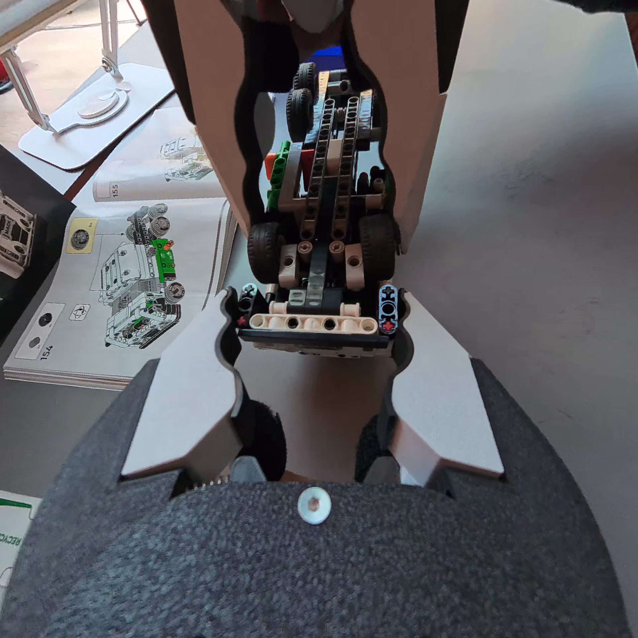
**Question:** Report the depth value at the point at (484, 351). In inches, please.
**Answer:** The estimated depth of the point at (484, 351) from the camera is 7.2 inches.

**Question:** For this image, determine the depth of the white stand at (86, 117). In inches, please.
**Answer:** The white stand at (86, 117) has a depth from the camera of 14.9 inches.

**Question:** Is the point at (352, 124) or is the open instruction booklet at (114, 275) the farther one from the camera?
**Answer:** Given the point at (352, 124) and the open instruction booklet at (114, 275), the farther one from the lens is the open instruction booklet at (114, 275).

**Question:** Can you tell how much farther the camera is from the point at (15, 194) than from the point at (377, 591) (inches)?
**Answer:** From the viewpoint, the point at (15, 194) is farther than the point at (377, 591) by approximately 8.0 inches.

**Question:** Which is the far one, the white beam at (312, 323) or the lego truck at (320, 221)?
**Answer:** Of the white beam at (312, 323) and the lego truck at (320, 221), the more distant from the viewpoint is the lego truck.

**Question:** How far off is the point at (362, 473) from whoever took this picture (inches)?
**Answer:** The point at (362, 473) has a depth from the camera of 6.4 inches.

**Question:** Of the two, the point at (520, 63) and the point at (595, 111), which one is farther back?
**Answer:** Between the point at (520, 63) and the point at (595, 111), the more distant from the lens is the point at (520, 63).

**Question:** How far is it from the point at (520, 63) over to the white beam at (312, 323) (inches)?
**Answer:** The white beam at (312, 323) lies at a distance from the point at (520, 63) of about 16.4 inches.

